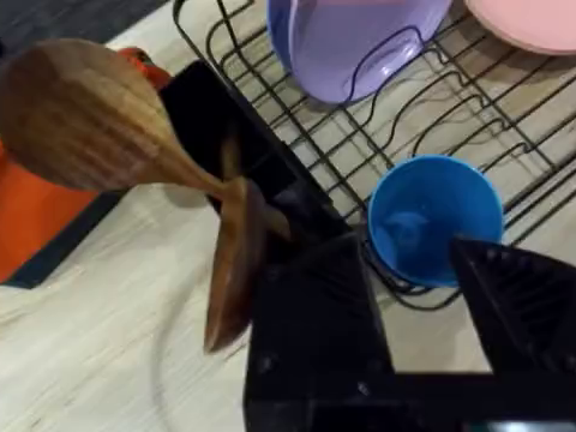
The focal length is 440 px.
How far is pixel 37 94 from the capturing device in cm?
20.2

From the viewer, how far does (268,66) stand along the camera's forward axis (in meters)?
0.426

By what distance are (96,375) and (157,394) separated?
5.5cm

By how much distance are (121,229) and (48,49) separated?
228mm

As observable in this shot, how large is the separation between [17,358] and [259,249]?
12.94 inches

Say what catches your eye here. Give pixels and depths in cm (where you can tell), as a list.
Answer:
- black wire rack [490, 101]
- pink plate [562, 23]: 39.1 cm
- black holder [239, 133]: 31.4 cm
- wooden spoon [95, 120]: 22.3 cm
- purple plate [352, 42]: 36.8 cm
- bright blue cup [436, 216]: 32.1 cm

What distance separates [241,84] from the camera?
1.384 feet

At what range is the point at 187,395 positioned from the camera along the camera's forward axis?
36.7 centimetres

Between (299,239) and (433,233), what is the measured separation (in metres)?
0.103

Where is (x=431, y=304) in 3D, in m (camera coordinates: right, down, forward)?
(0.124, 0.076, 0.371)

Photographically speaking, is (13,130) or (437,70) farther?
(437,70)

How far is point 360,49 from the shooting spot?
37.8 cm

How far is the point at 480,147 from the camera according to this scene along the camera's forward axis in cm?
39.7

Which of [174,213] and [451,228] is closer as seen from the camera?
[451,228]

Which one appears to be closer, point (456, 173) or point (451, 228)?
point (456, 173)

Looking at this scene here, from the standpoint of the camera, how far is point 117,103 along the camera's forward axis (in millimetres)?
223

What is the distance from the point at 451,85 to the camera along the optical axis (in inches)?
16.12

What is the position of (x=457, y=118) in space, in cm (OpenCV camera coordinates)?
(15.9, -9.1, 40.3)
